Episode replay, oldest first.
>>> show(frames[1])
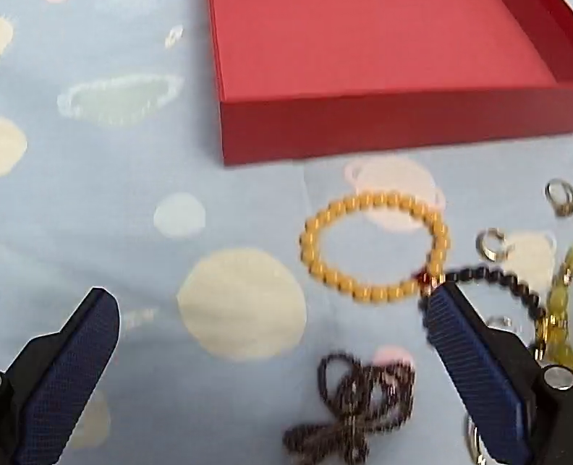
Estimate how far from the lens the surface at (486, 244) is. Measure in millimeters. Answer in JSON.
{"result_mm": 211}
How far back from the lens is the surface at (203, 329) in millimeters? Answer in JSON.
{"result_mm": 185}
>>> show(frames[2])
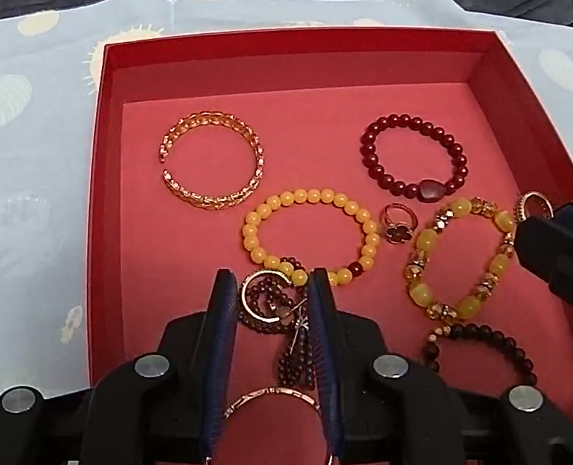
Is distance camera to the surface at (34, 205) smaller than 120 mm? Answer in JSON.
{"result": false}
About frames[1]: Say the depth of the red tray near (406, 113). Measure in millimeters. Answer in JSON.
{"result_mm": 197}
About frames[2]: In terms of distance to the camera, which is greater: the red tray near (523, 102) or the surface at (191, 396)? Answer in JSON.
{"result": "red tray near (523, 102)"}
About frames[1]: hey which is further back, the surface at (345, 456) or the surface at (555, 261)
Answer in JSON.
{"result": "surface at (555, 261)"}
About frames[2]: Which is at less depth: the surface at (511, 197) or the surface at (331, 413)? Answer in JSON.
{"result": "surface at (331, 413)"}
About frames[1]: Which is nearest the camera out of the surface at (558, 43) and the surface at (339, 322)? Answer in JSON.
{"result": "surface at (339, 322)"}
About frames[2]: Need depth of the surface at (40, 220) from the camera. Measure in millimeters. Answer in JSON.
{"result_mm": 214}
